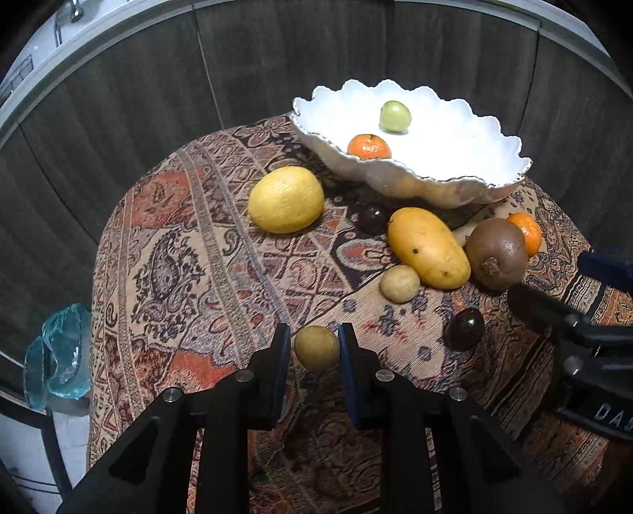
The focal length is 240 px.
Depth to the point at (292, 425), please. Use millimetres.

122

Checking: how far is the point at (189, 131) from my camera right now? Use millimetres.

389

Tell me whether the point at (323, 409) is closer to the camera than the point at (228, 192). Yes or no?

yes

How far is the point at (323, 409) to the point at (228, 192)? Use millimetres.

232

